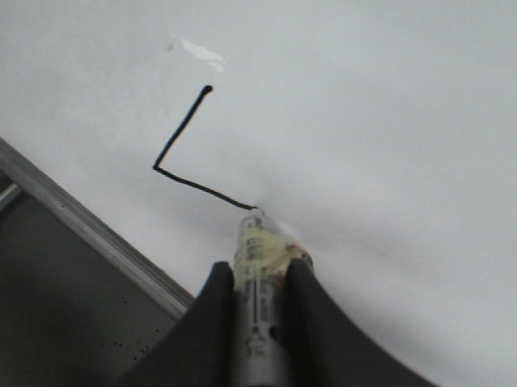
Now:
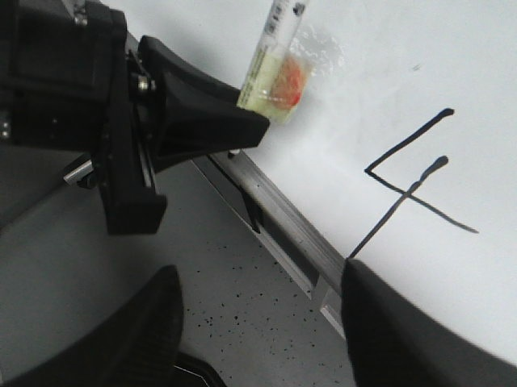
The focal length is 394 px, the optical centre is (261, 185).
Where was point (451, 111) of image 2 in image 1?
[210, 88]
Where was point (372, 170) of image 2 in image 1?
[159, 165]
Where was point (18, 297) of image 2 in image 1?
out of view
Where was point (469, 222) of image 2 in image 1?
[252, 202]
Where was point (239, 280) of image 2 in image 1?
hidden
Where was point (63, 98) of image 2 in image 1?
moved
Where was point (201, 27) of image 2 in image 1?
out of view
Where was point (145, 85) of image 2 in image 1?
moved
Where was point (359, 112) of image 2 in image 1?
[133, 105]
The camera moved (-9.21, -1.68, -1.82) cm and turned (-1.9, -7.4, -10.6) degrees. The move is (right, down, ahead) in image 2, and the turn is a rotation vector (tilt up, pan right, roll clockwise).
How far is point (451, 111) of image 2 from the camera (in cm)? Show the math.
Match in image 1: (210, 88)
Lens distortion: small
Without the rotation = (210, 88) rotated by (1.9, 7.4, 10.6) degrees = (281, 72)
Shift in x = 281 - 451 = -170 px
Pixels from centre = 281 - 261 = 20 px
Depth = (focal length * move right - pixels from centre * move ahead) / shift = (394 * (-9.21) - 20 * (-1.82)) / (-170) = (-3628.74 - (-36.4)) / (-170) = -3592.34 / (-170) = 21.1 cm
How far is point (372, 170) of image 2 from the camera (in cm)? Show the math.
Match in image 1: (159, 165)
Lens distortion: small
Without the rotation = (159, 165) rotated by (1.9, 7.4, 10.6) degrees = (218, 139)
Shift in x = 218 - 372 = -154 px
Pixels from centre = 218 - 261 = -43 px
Depth = (focal length * move right - pixels from centre * move ahead) / shift = (394 * (-9.21) - (-43) * (-1.82)) / (-154) = (-3628.74 - 78.26) / (-154) = -3707 / (-154) = 24.1 cm
